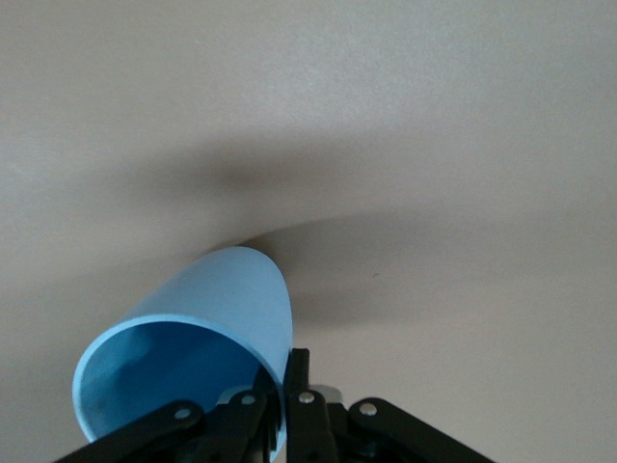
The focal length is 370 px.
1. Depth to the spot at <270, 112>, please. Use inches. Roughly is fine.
9
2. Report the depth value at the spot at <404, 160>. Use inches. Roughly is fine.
9
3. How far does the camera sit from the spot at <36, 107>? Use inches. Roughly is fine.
8
